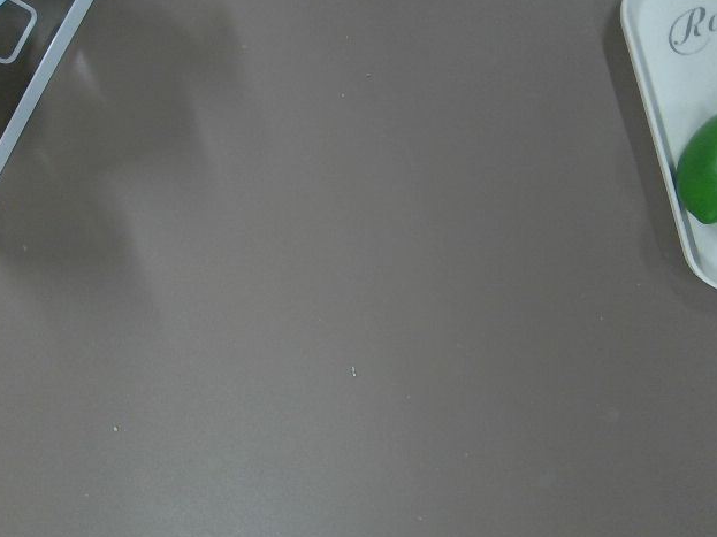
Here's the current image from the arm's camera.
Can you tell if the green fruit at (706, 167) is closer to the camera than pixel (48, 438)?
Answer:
Yep
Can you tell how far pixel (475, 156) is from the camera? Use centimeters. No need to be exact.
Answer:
36 centimeters
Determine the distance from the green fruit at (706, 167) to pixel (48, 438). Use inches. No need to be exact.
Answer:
19 inches
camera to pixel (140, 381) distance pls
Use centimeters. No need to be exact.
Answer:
40 centimeters
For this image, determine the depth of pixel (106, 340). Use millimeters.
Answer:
399 millimeters
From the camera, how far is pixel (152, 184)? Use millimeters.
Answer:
389 millimeters
